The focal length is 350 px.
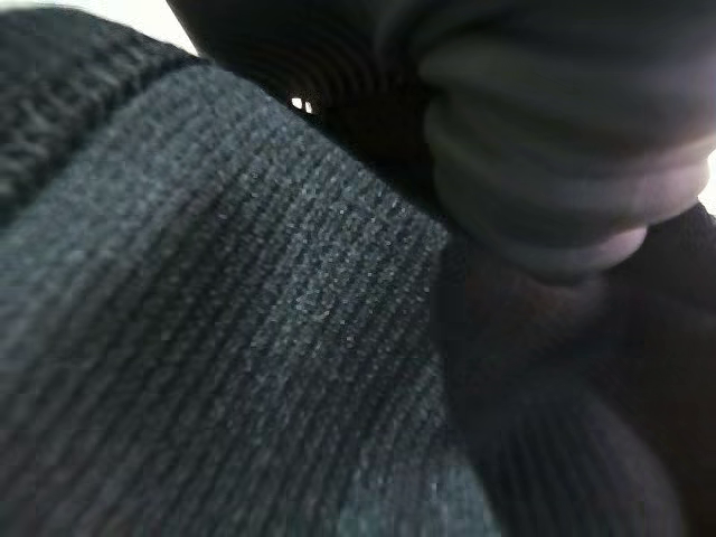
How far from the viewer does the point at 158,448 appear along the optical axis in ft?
0.252

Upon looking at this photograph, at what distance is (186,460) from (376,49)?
0.093m

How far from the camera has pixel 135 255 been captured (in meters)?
0.081

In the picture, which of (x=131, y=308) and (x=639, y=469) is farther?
(x=131, y=308)

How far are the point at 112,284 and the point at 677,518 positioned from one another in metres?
0.123

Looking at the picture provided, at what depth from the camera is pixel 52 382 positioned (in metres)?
0.069

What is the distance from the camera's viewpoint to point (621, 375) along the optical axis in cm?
6.3

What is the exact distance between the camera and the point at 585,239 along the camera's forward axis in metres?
0.068

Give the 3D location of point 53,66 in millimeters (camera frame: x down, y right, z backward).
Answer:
(-42, -60, -64)

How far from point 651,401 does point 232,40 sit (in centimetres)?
12.0

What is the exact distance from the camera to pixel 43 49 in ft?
0.210

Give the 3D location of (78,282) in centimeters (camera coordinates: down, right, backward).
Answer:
(-0.1, -6.4, -7.5)

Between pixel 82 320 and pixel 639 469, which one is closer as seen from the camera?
pixel 639 469

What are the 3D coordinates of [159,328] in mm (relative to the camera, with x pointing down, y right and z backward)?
(10, -50, -81)

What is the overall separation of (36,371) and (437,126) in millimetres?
92

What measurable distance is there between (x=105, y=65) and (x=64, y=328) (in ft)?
0.177

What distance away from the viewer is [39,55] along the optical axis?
0.208 feet

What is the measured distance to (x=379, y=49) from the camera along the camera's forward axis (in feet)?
0.201

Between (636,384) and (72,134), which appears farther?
(72,134)

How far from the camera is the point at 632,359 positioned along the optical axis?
2.62 inches
